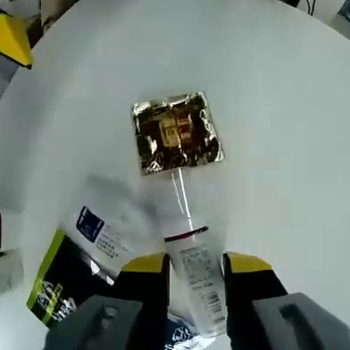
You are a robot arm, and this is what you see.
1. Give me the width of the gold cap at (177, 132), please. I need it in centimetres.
The gold cap at (177, 132): about 6.2 cm.
